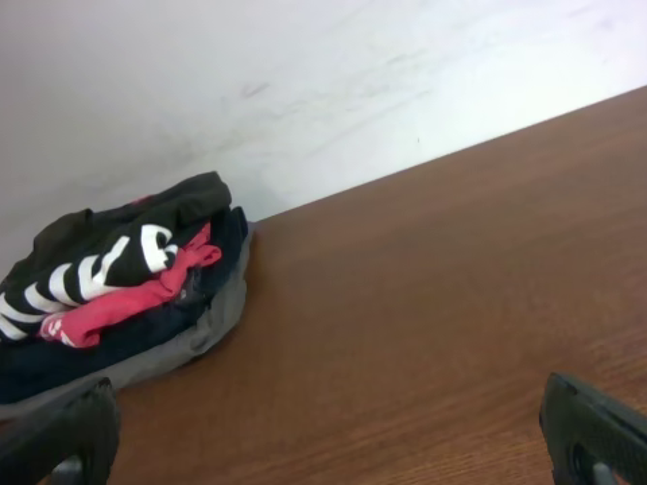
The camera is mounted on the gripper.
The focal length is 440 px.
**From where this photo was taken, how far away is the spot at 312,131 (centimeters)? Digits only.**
59.5

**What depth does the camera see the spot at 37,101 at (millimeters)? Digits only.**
561

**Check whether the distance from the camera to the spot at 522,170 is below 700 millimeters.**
Yes.

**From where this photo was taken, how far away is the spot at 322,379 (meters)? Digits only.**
0.340

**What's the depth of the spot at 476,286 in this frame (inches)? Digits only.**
14.5

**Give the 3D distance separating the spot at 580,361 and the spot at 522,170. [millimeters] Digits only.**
295

